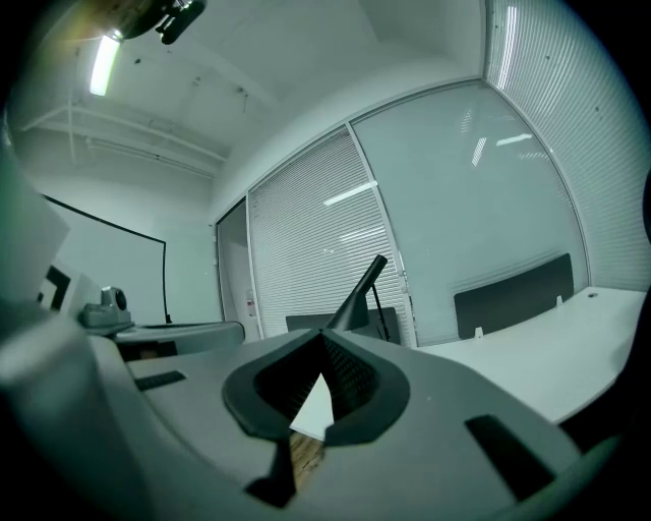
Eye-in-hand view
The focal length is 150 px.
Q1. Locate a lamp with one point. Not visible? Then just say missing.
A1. <359, 296>

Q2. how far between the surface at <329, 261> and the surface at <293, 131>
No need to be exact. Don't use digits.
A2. One hundred thirty-three centimetres

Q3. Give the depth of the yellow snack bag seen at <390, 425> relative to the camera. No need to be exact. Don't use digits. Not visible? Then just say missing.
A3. missing

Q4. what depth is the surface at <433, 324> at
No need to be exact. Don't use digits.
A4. Sixty-eight centimetres

